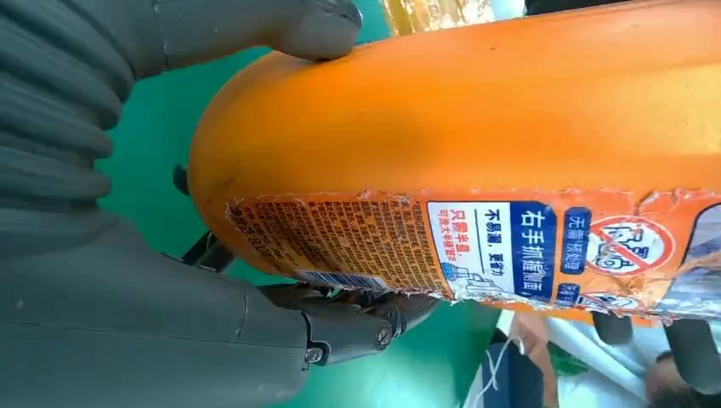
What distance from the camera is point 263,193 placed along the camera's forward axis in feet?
0.37

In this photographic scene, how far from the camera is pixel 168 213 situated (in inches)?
9.99

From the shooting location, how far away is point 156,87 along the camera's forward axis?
240 millimetres

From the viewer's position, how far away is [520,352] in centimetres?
76.6

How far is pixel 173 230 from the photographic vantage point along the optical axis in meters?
0.26

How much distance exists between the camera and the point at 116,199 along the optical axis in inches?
8.97

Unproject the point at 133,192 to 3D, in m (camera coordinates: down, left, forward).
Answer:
(-0.009, 0.146, 0.235)

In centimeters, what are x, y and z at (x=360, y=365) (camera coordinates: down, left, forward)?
(19.1, 0.0, 44.1)

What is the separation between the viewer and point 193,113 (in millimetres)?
261

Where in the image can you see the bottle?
(476,128)

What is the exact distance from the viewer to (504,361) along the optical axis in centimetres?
75.7
